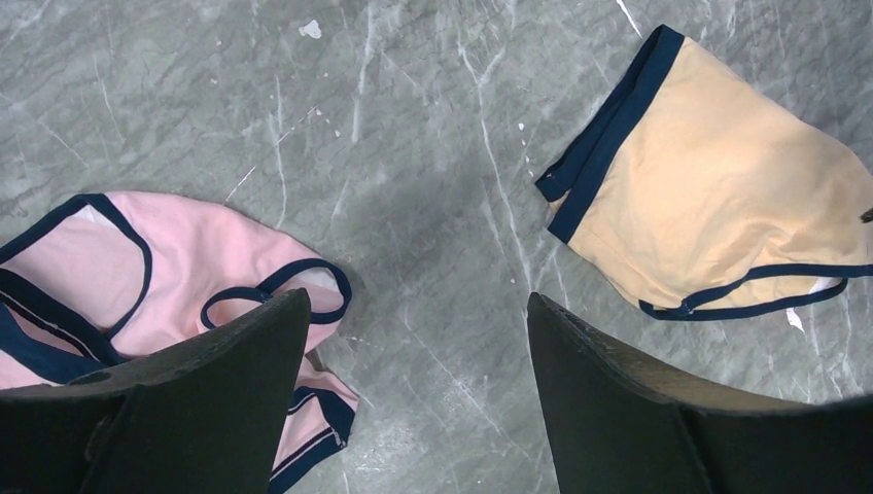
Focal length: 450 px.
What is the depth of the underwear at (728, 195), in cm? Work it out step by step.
Actual size ≈ 15.4 cm
Opposite edges: (641, 308), (792, 114)
Apparent size = √((792 − 641)² + (308 − 114)²) = 246 px
Depth = focal length × actual size ÷ apparent size = 450 × 15.4 ÷ 246 = 28.2 cm
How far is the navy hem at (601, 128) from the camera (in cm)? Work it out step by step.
Actual size ≈ 12.3 cm
Opposite edges: (561, 196), (662, 26)
Apparent size = √((662 − 561)² + (196 − 26)²) = 198 px
Depth = focal length × actual size ÷ apparent size = 450 × 12.3 ÷ 198 = 28.0 cm
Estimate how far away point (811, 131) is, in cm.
28.0
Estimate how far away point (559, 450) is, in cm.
11.0
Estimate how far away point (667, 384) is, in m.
0.075
